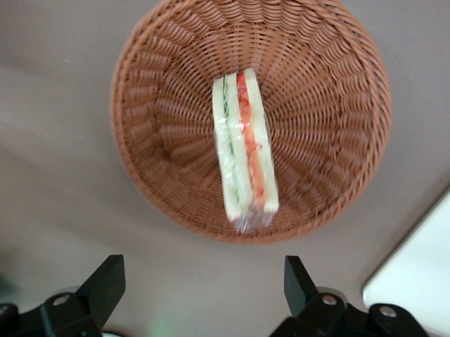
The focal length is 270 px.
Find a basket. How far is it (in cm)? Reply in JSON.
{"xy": [314, 59], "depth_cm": 28.9}
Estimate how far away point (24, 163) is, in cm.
41.0
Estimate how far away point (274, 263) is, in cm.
43.3
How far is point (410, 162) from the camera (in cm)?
33.5
